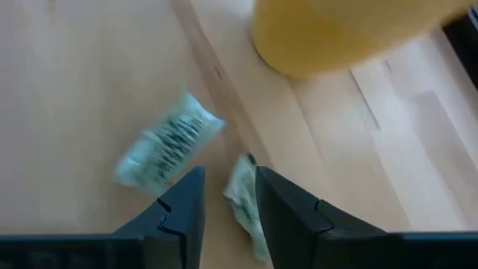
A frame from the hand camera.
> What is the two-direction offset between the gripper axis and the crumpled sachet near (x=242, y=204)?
right: 5 mm; down: 21 mm
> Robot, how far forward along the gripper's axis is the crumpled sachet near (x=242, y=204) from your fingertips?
13 mm
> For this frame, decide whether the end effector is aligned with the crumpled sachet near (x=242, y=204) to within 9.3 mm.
no
